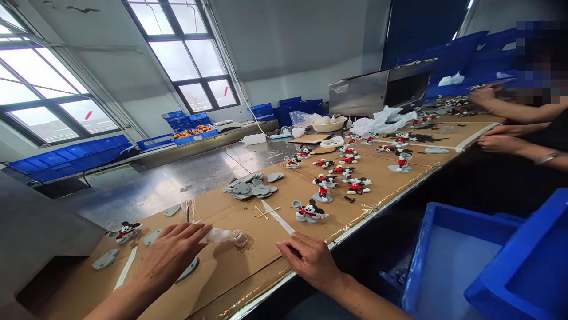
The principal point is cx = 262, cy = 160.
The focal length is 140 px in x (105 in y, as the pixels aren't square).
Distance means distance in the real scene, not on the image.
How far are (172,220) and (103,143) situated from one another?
141.6 cm

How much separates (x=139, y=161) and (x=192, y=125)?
1.793 meters

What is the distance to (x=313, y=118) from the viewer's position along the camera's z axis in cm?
103.0

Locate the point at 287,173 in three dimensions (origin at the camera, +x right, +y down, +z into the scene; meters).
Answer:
(0.102, 0.071, 0.559)

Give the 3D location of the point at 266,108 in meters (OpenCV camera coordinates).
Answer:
(0.084, -1.644, 3.342)

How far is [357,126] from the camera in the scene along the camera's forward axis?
0.760 meters

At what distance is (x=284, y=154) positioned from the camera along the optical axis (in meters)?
0.789

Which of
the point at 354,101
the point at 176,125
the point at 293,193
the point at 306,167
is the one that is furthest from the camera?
the point at 176,125

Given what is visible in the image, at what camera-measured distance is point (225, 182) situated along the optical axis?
0.633m

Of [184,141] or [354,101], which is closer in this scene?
[354,101]

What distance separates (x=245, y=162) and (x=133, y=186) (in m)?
1.135

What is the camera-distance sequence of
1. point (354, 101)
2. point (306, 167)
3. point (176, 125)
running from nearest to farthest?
point (306, 167) < point (354, 101) < point (176, 125)

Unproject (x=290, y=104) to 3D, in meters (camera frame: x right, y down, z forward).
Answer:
(0.677, -1.761, 3.331)

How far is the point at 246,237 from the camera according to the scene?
1.081ft

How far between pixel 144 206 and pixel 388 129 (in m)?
1.309

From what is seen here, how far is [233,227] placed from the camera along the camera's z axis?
1.206 feet

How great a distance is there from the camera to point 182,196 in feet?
2.000

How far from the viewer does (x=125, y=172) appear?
1153 mm

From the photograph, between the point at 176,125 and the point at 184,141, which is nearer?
the point at 184,141

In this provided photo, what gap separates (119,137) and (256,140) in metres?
1.348

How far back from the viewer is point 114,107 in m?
2.425

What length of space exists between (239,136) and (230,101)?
2.404 meters
